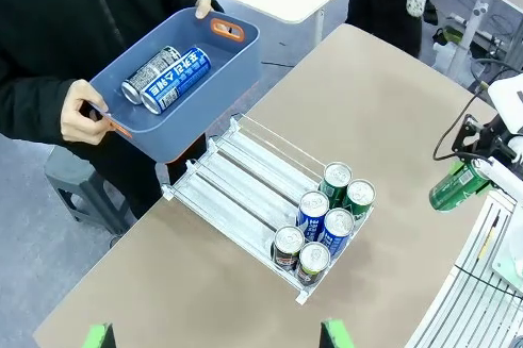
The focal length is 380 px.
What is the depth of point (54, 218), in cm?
188.3
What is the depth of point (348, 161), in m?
0.830
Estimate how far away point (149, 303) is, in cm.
74.7
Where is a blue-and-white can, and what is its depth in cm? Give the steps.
Pixel: (313, 210)
Opposite edges: (298, 211), (323, 219)
Size in pixels = √((323 - 298)² + (219 - 211)²) = 26 px
Actual size ≈ 4.6 cm
Distance = focal length × actual size / size in pixels = 380 × 4.6 / 26 = 67.2 cm
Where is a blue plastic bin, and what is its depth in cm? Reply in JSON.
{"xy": [230, 39], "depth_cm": 67.1}
